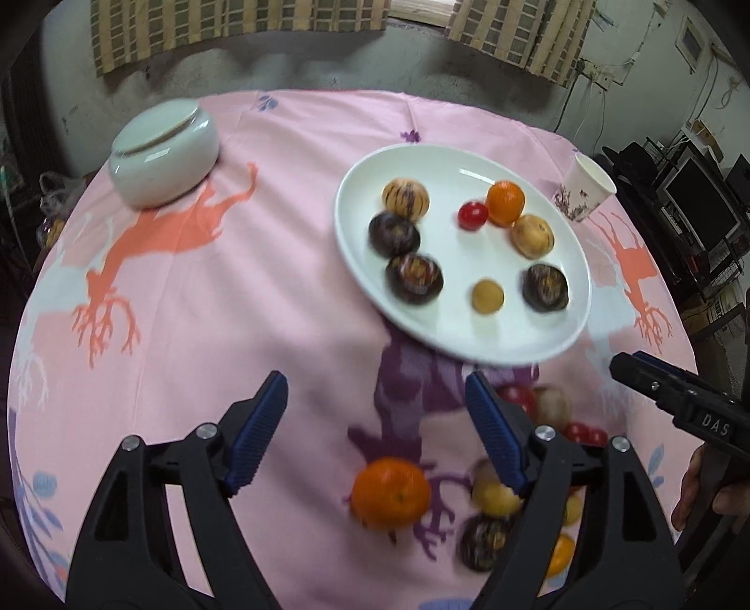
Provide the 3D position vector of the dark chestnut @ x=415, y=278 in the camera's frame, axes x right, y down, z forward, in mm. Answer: [29, -14, 202]
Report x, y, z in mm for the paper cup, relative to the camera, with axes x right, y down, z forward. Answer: [257, -138, 259]
